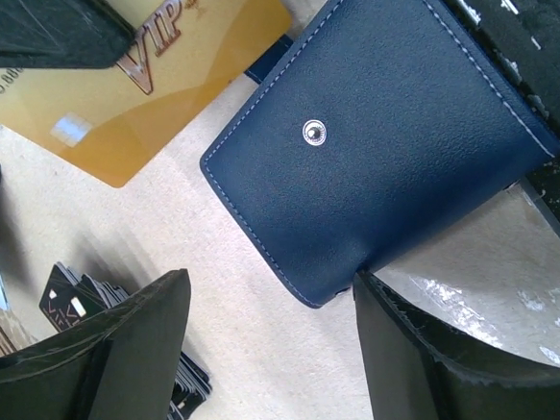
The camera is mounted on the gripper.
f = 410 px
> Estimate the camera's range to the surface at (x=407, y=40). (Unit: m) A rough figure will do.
0.11m
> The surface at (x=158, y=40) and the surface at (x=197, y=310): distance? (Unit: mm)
148mm
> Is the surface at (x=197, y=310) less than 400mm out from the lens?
yes
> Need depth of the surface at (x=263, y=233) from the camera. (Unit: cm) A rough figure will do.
16cm
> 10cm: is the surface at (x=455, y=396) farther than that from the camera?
no
